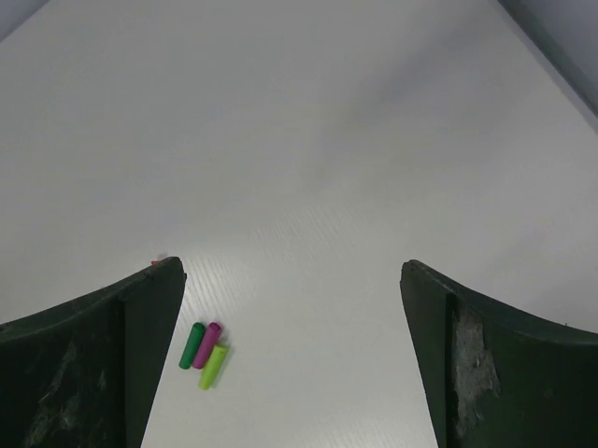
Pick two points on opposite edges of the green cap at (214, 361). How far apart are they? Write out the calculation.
Actual span ~ 4.2 cm
Opposite edges: (202, 389), (222, 345)
Span in the image = sqrt((222 - 202)**2 + (389 - 345)**2) = 48 px
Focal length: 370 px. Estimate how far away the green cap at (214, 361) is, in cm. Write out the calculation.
Distance from the camera = focal length * actual span / span in the image = 370 * 4.2 / 48 = 32.4 cm
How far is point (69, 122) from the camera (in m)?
0.426
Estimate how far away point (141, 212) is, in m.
0.380
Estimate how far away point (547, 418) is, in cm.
6.3
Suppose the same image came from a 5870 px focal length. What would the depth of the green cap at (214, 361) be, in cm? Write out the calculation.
Distance from the camera = focal length * actual span / span in the image = 5870 * 4.2 / 48 = 513.6 cm
